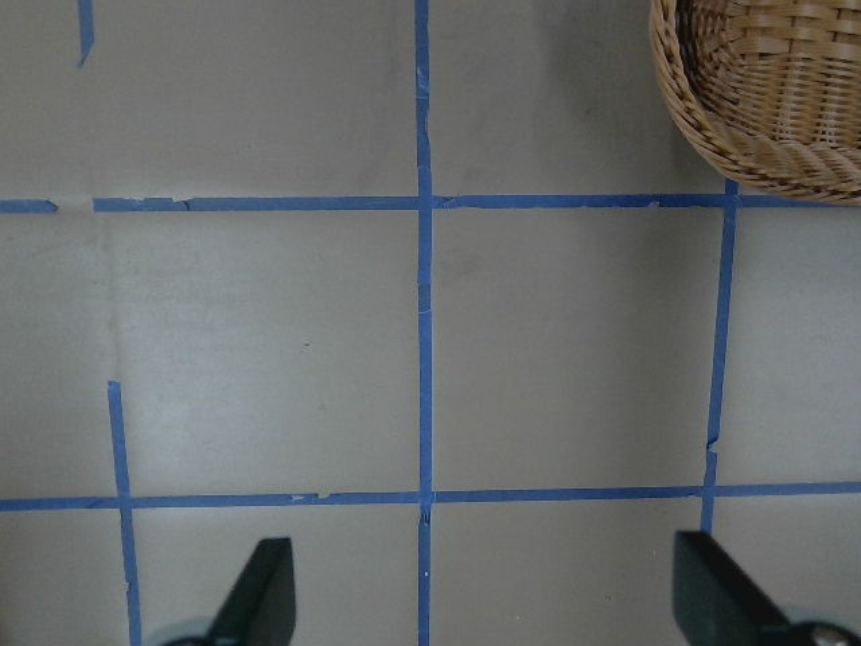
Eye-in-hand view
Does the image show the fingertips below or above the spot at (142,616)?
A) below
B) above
B) above
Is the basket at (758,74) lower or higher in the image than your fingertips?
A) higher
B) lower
A) higher
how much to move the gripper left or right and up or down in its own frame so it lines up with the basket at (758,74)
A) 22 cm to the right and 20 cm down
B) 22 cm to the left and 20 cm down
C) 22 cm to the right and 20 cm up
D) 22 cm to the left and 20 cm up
C) 22 cm to the right and 20 cm up
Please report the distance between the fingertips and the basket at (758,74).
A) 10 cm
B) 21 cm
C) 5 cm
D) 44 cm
D) 44 cm
